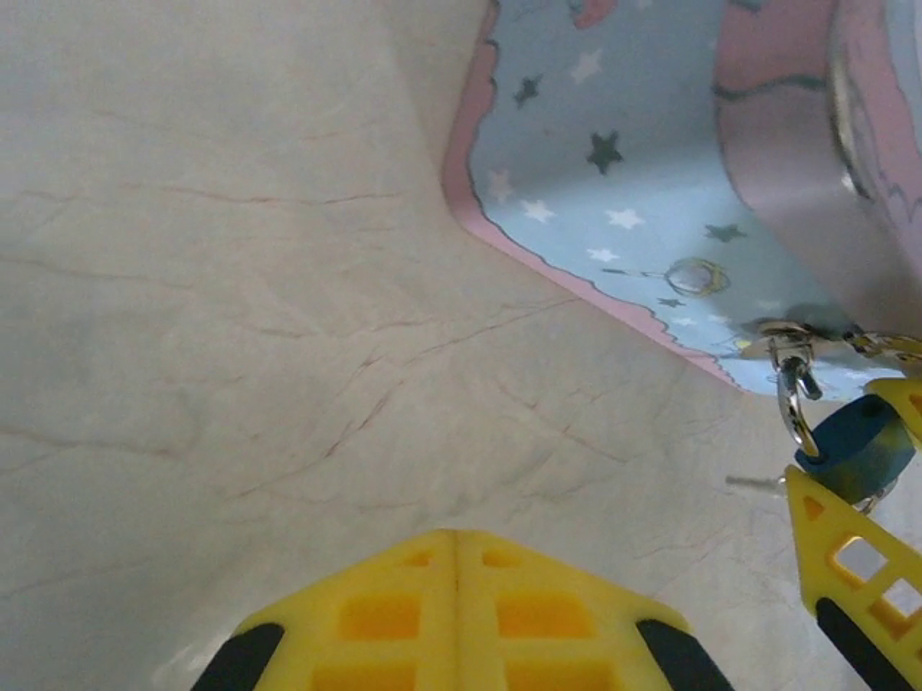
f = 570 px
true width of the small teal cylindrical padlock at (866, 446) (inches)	0.9
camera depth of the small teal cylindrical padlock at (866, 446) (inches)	5.3
